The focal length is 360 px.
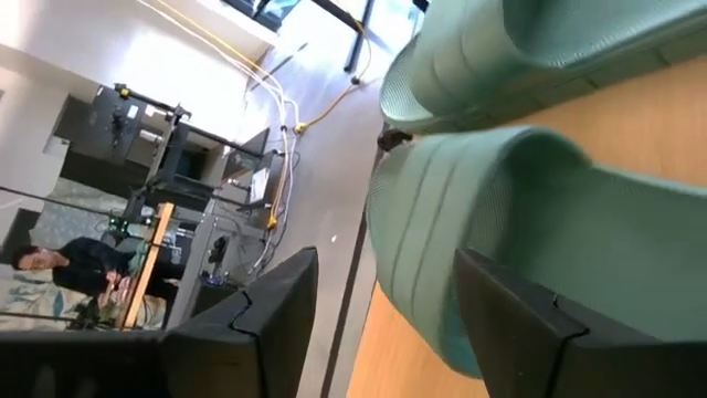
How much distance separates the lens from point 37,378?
0.116 feet

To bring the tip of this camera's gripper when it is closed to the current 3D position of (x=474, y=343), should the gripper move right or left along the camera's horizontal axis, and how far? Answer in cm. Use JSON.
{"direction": "right", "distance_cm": 2.0}

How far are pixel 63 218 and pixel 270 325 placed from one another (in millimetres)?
4131

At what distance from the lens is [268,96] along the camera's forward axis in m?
4.244

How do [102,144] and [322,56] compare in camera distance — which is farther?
[322,56]

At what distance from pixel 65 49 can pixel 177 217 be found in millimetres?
2642

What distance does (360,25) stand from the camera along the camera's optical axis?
296.8cm

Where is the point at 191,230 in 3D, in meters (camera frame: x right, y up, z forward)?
(-1.405, -0.228, 3.036)

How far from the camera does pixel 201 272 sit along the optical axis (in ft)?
9.656

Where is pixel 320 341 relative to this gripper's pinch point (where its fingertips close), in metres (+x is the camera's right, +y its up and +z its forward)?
(-0.216, -0.771, 1.946)

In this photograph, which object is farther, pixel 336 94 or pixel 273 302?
pixel 336 94

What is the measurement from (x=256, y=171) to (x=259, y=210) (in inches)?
17.04

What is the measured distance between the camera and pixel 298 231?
8.856 ft

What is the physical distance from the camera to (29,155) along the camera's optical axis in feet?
12.703

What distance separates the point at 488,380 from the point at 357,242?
78.97 inches

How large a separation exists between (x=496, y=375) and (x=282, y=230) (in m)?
2.928

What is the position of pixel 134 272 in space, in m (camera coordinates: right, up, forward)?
(-1.719, -0.531, 2.743)

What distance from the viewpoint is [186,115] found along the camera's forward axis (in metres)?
2.924

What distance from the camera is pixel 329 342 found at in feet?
6.556

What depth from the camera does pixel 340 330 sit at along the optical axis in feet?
6.425

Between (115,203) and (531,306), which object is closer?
(531,306)

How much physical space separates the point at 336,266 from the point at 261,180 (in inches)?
62.03

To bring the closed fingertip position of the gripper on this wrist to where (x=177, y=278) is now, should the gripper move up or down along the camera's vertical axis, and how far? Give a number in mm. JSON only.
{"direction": "down", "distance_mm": 610}

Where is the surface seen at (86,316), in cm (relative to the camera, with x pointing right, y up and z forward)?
(-229.0, -95.8, 300.2)

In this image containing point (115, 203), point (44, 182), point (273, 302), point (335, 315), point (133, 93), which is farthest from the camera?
point (44, 182)

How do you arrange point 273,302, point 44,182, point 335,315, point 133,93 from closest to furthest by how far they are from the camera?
point 273,302
point 335,315
point 133,93
point 44,182

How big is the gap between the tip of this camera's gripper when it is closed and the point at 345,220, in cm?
214.3
